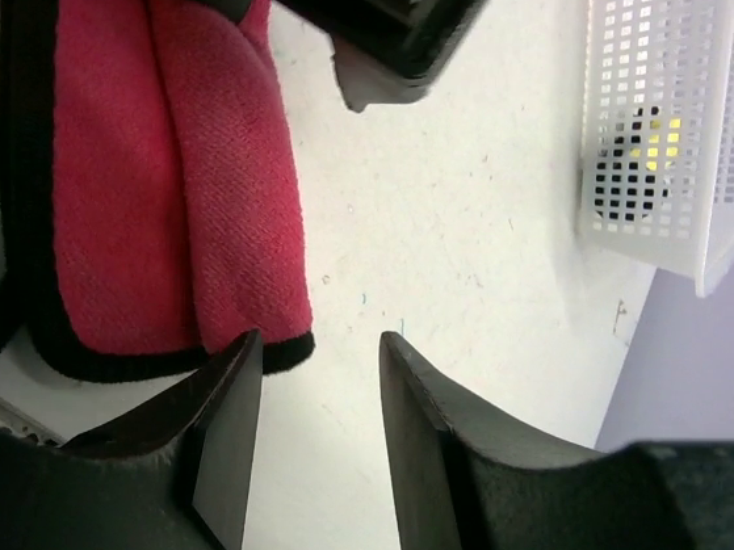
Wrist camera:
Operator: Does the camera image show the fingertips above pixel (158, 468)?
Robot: yes
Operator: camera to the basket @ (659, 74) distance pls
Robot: 387 mm
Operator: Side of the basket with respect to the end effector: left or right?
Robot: right
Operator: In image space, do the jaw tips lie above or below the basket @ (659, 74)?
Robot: below
